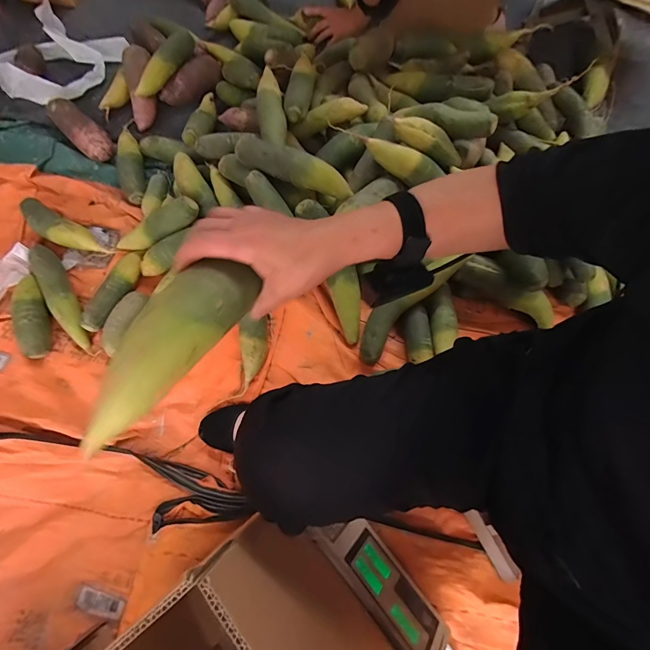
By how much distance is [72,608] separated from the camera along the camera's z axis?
650 millimetres

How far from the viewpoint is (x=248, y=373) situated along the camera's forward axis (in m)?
0.74

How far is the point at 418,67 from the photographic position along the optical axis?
3.225 ft

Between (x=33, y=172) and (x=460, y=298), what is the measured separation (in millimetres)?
1080

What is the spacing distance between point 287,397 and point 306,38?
1205mm

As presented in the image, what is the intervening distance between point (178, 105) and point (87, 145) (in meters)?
0.26

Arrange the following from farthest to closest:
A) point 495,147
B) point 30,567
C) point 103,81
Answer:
point 103,81 > point 495,147 > point 30,567

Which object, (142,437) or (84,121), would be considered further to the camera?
(84,121)

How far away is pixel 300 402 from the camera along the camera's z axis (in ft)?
1.12

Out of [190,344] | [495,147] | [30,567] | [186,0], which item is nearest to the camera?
[190,344]

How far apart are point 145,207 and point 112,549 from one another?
0.71 m

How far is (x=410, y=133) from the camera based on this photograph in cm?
71.3

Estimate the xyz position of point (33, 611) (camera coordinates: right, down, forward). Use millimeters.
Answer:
(-501, 492, 641)

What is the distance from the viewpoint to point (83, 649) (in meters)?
0.60

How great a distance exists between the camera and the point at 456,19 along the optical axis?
1.01 m

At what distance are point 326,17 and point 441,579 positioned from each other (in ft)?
4.56

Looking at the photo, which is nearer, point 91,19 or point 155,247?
point 155,247

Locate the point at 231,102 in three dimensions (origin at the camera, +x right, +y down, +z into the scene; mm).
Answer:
(-249, -593, 993)

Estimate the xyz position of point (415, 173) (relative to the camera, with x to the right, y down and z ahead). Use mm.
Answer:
(175, -294, 724)

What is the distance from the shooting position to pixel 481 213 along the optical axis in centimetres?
32.9

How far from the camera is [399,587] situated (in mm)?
613

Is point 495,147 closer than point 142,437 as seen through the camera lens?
No

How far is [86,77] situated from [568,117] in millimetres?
1287
